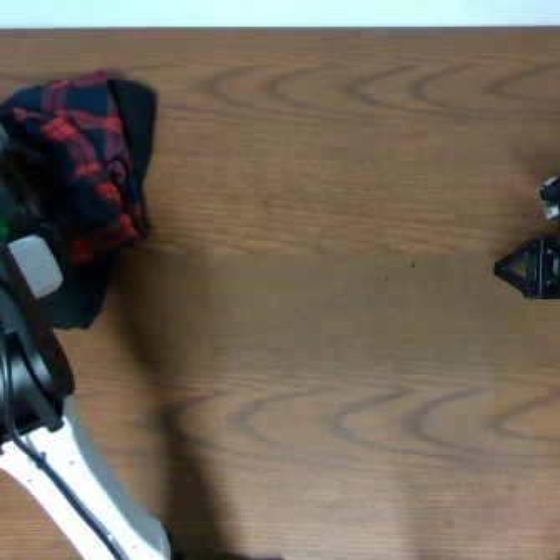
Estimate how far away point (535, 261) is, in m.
0.821
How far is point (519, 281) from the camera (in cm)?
85.1
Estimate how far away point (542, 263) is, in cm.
78.3
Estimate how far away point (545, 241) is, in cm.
78.4
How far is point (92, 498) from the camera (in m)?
0.617
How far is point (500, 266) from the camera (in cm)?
88.2
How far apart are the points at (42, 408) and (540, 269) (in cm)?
48.4
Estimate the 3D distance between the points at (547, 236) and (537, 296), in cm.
6.3
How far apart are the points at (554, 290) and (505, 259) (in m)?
0.094
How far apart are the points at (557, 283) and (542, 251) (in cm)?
4.1
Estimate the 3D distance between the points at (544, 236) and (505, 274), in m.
0.099
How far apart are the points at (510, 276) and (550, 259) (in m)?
0.082
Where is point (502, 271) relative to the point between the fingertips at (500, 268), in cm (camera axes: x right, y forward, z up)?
0.0, -1.1, -0.4
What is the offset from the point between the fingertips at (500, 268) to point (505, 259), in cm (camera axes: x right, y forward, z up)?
0.3, -1.5, 0.9
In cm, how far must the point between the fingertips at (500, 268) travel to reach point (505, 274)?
1.9
